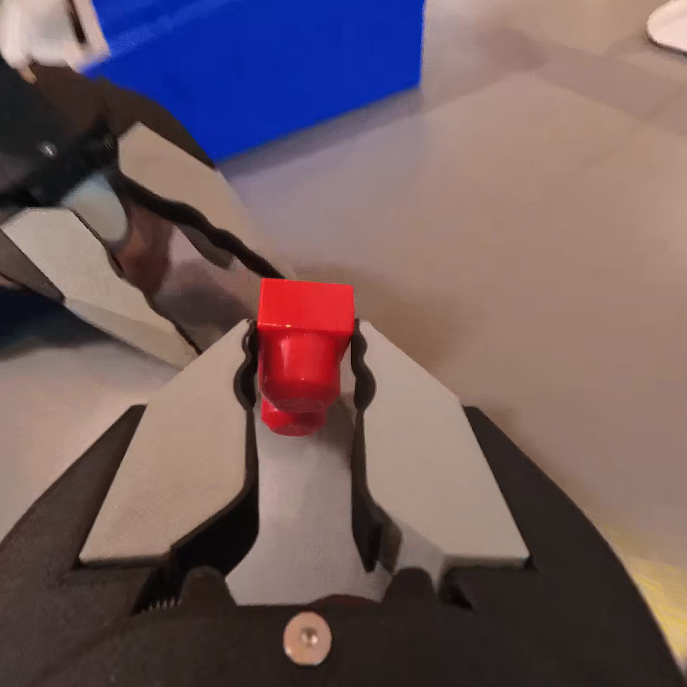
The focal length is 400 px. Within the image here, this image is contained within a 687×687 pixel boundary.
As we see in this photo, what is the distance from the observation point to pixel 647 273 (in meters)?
0.21

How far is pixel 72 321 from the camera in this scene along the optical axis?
0.947 ft

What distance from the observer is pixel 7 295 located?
26.2cm

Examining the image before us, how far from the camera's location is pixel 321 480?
189 mm

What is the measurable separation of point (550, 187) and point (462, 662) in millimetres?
264

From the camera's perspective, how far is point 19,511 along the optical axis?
8.32 inches

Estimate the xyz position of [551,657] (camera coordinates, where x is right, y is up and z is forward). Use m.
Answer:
(0.024, -0.038, 0.049)

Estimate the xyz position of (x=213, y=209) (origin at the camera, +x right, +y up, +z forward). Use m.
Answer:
(-0.057, 0.056, 0.167)

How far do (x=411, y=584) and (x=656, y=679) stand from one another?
0.03m

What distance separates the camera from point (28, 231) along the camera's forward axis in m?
0.15

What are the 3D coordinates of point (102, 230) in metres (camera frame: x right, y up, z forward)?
(-0.113, 0.051, 0.176)

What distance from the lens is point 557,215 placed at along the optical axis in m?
0.24

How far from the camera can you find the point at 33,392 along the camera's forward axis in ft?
0.85

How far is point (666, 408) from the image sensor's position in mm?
178
